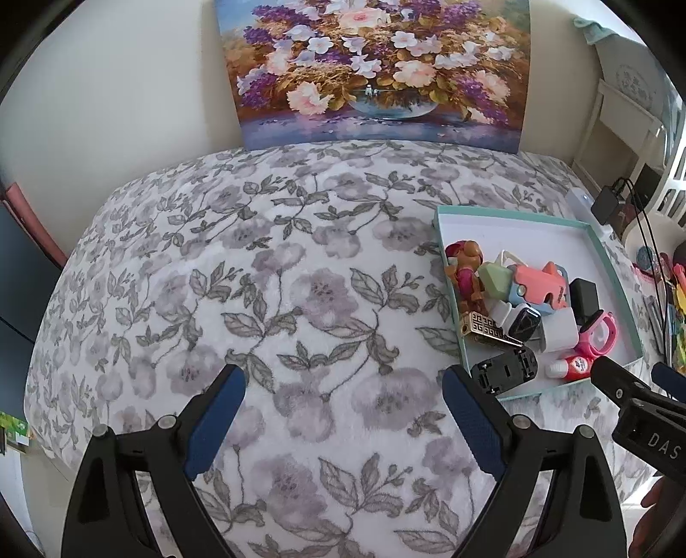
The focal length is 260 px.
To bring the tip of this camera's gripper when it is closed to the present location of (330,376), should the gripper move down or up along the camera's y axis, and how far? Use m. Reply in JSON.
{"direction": "down", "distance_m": 0.041}

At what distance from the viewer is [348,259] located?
306 mm

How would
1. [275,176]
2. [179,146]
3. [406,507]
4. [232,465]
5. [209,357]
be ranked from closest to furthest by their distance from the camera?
[406,507], [232,465], [209,357], [275,176], [179,146]

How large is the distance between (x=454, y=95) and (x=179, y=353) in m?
0.611

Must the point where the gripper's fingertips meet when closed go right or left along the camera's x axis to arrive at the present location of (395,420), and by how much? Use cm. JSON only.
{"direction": "right", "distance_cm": 4.8}

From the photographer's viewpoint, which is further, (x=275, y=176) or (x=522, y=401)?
(x=275, y=176)

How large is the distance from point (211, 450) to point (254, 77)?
0.566 meters

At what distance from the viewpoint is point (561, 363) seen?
0.642ft

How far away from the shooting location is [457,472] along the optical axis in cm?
17.8

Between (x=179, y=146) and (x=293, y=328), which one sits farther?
(x=179, y=146)

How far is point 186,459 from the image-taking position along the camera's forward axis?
56 millimetres

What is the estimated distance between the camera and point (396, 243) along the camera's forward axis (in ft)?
1.028

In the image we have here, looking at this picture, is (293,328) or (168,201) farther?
(168,201)

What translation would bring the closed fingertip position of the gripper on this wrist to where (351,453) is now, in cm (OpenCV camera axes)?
(0.9, 10.2, 6.9)

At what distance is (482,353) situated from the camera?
0.763 ft

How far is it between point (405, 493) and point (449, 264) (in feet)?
0.743

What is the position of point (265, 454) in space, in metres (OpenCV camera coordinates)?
(-0.070, 0.145, 0.202)

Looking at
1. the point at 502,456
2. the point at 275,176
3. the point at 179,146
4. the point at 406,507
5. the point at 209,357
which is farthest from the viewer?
the point at 179,146

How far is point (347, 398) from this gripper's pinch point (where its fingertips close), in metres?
0.112

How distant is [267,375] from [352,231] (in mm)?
200

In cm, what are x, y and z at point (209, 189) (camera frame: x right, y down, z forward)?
(-25.2, -19.9, 42.5)

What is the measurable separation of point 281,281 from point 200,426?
239 millimetres

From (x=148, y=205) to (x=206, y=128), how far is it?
23.5cm

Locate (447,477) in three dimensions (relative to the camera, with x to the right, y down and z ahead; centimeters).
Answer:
(9.3, 16.1, 17.7)

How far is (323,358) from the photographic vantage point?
249mm

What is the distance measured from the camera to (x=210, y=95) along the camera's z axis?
1.378ft

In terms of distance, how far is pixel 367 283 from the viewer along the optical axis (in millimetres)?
288
